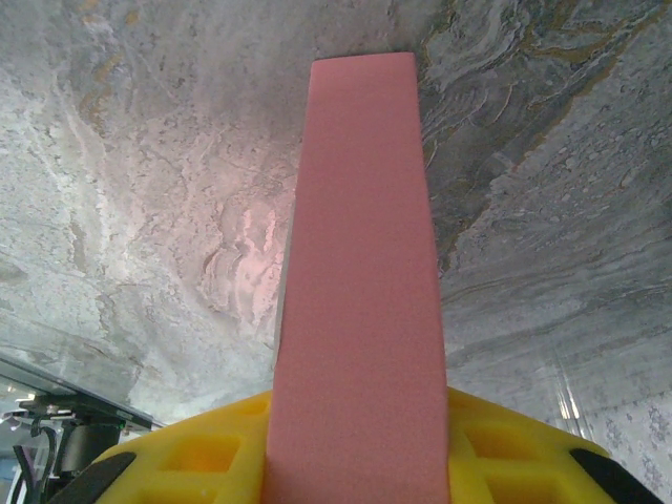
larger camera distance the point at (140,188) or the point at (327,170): point at (140,188)
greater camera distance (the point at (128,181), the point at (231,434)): point at (128,181)
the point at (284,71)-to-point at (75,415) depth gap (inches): 14
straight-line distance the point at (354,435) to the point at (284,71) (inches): 4
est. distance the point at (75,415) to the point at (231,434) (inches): 20
